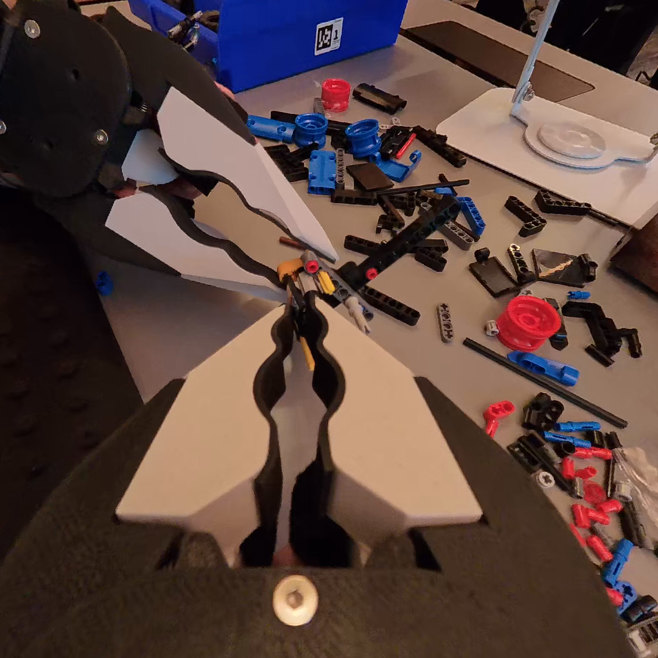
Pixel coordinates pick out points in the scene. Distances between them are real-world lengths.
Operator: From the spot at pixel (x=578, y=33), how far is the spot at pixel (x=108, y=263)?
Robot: The distance is about 237.7 centimetres.
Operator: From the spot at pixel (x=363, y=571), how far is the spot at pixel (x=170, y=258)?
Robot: The distance is about 16.3 centimetres.
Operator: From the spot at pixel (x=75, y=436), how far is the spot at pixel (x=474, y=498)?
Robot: The distance is about 17.8 centimetres.
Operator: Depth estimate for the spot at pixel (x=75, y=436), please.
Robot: It's about 16.7 centimetres away.
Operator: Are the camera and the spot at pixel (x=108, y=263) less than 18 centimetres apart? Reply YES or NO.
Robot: NO
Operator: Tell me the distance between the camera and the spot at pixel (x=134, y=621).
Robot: Looks like 4.4 centimetres.
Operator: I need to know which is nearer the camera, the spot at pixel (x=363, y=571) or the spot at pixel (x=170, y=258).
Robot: The spot at pixel (x=363, y=571) is closer.
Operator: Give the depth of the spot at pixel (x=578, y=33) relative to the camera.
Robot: It's 182.5 centimetres away.
